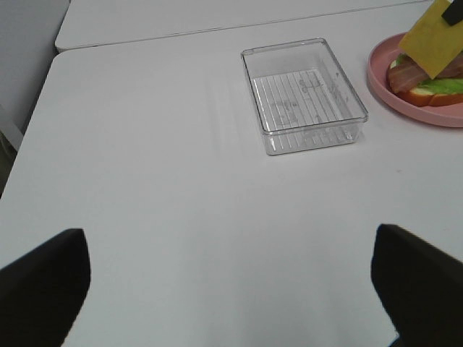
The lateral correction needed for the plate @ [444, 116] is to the right.
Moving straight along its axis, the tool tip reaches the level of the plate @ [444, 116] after 13.7 inches.
